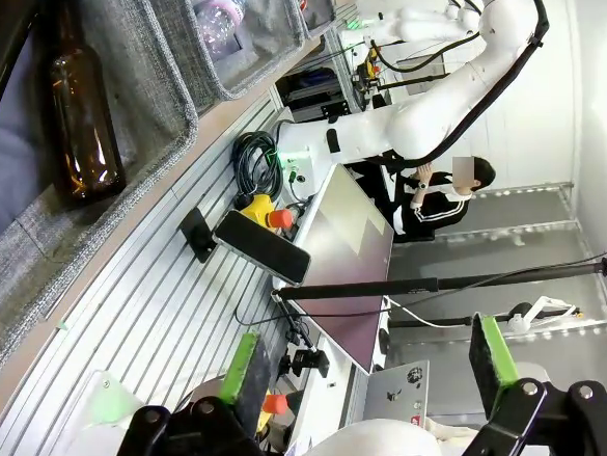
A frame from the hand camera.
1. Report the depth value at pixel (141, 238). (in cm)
That's 50.9 centimeters.
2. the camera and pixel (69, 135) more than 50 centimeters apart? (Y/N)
N.
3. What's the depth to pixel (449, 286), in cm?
Estimated at 54.4 centimeters.
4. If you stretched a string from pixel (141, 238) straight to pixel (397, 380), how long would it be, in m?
Just about 0.837 meters.
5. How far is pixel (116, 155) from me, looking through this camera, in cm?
24.3 centimeters from the camera.
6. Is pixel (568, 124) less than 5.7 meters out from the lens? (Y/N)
Y.
